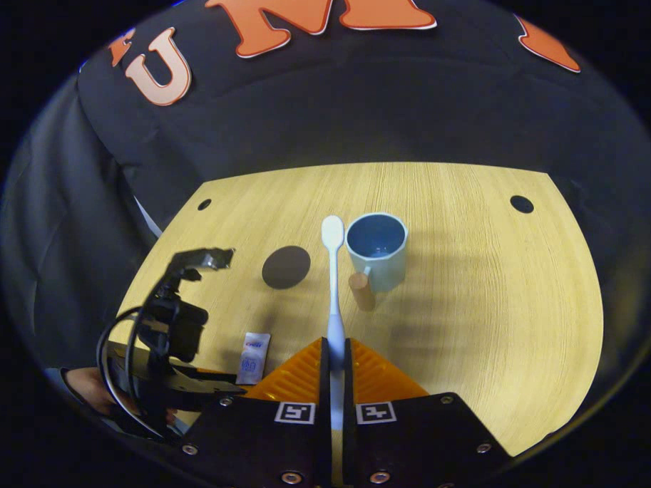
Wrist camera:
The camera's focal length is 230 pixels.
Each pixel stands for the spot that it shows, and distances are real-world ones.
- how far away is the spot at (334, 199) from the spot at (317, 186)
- About 77 millimetres.
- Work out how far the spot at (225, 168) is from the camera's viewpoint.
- About 635 millimetres.
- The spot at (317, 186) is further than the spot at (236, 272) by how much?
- About 108 millimetres.
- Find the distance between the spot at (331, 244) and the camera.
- About 171 millimetres.
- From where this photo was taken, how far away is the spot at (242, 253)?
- About 432 millimetres.
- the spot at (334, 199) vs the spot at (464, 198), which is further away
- The spot at (334, 199).
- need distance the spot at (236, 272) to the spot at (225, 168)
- About 429 millimetres.
